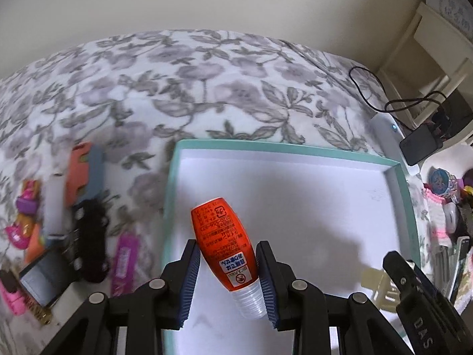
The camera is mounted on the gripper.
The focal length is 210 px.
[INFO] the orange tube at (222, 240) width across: 1.1 in
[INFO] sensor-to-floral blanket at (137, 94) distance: 9.2 in
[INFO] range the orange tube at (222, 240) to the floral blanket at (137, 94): 9.1 in
